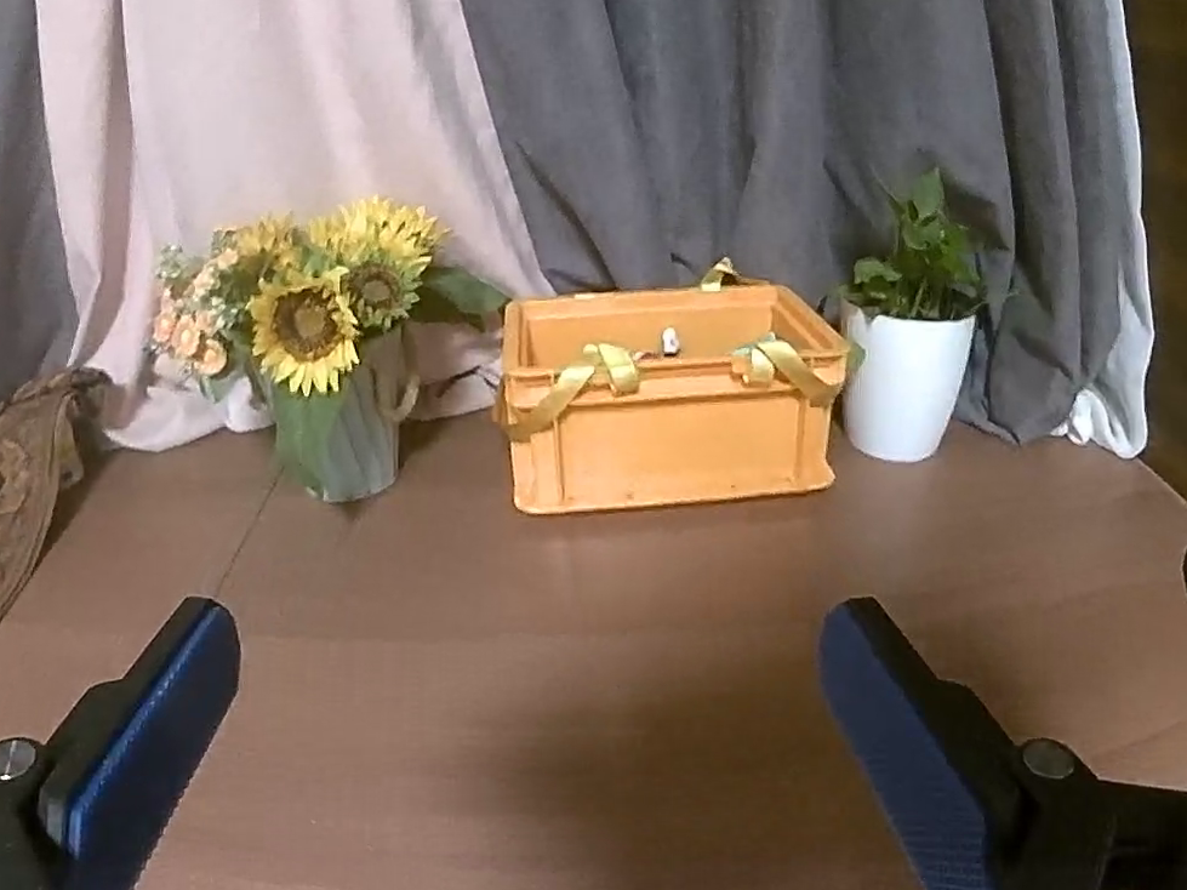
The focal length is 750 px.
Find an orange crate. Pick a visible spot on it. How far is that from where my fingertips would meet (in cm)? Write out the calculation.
Where the fingertips would meet: at (528, 589), depth ≈ 13.1 cm
Orange crate: at (665, 426), depth ≈ 60.4 cm
Ahead = object depth - fingertip depth = 60.4 - 13.1 = 47.3 cm
Right of the fingertips ≈ 11.1 cm
Down from the fingertips ≈ -1.0 cm
Distance = √(ahead² + right² + down²) = √(47.3² + 11.1² + (-1.0)²) = 48.6 cm
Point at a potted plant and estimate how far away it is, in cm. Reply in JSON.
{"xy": [906, 348], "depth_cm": 60.5}
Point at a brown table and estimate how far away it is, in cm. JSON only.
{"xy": [537, 663], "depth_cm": 48.3}
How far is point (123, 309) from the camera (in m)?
0.763
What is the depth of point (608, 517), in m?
0.624
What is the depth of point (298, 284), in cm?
52.9
